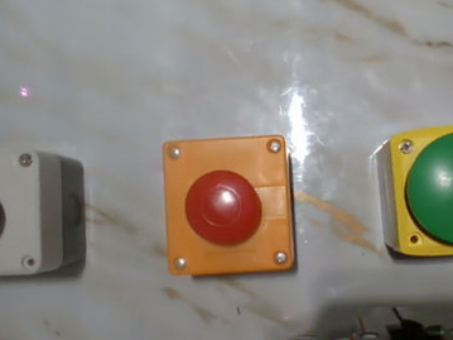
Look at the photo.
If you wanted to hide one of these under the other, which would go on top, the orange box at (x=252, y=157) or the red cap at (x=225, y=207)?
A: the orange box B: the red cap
A: the orange box
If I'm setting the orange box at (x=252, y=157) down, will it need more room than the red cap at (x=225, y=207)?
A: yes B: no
A: yes
